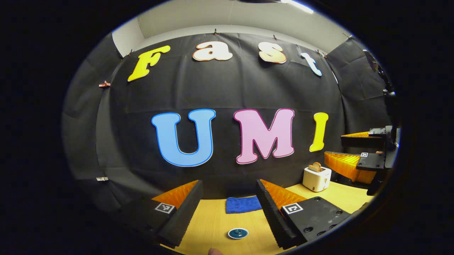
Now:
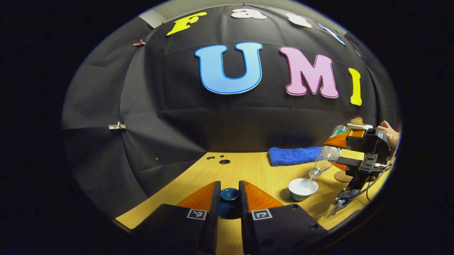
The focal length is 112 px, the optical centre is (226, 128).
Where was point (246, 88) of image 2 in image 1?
[199, 162]
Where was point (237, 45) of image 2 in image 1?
[190, 114]
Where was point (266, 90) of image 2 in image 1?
[218, 159]
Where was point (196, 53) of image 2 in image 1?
[153, 121]
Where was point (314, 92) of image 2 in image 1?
[265, 156]
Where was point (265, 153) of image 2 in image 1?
[224, 201]
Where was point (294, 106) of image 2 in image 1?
[245, 170]
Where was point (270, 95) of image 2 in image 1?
[221, 165]
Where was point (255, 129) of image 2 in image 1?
[210, 188]
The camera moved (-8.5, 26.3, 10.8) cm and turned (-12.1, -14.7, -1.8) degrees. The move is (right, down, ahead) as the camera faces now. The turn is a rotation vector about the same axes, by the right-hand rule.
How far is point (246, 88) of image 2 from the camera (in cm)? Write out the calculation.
In image 1: (199, 162)
Lens distortion: too large to triangulate
Depth ≈ 45.9 cm
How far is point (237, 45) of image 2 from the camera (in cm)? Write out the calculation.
In image 1: (190, 114)
Lens distortion: too large to triangulate
Depth ≈ 39.8 cm
